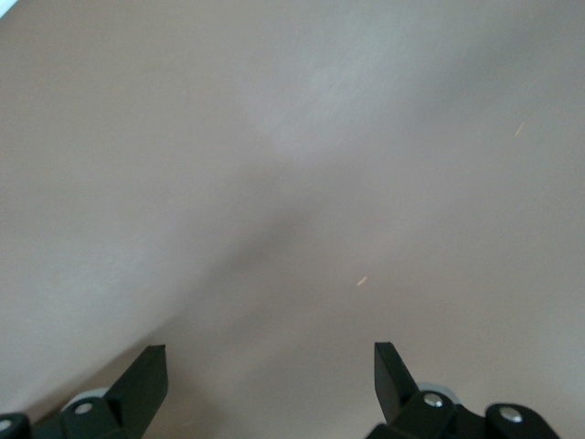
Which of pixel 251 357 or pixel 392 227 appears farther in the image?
pixel 251 357

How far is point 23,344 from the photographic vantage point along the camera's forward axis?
461 mm

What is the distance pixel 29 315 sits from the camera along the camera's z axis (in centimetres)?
45.3

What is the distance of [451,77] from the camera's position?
0.379 metres

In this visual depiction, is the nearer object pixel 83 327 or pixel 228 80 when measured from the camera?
pixel 228 80

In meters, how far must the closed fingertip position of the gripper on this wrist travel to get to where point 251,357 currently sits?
0.319

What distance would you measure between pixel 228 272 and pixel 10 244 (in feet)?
0.899

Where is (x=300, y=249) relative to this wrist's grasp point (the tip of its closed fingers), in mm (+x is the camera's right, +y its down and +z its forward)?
(17, -26, 261)

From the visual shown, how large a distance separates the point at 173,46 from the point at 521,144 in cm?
39.9

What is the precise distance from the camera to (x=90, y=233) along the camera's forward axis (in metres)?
0.429

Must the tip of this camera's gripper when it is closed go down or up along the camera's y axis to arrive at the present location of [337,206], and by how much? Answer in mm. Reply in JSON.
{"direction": "up", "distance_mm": 77}

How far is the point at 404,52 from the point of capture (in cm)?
37.6

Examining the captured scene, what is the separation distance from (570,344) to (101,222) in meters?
0.599

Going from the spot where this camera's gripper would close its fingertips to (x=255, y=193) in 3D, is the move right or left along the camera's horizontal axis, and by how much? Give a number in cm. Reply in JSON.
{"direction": "left", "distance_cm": 3.5}

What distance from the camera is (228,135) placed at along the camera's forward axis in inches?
15.75

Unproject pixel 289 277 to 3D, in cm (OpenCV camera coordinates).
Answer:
(-0.7, 6.9, 43.3)

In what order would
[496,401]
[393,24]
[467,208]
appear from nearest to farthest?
[393,24]
[467,208]
[496,401]

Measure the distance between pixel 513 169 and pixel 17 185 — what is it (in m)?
0.579

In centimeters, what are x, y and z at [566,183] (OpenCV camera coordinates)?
(30.8, -4.3, 39.8)

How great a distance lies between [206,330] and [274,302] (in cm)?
9.7

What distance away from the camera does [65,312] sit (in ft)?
1.481

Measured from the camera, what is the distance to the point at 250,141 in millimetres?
401

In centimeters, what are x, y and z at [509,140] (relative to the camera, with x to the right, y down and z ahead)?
(23.9, -9.0, 39.0)

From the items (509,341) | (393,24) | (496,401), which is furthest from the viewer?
(496,401)

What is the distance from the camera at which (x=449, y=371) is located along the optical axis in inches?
17.77

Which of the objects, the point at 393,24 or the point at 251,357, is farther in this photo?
the point at 251,357

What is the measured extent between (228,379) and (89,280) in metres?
0.218
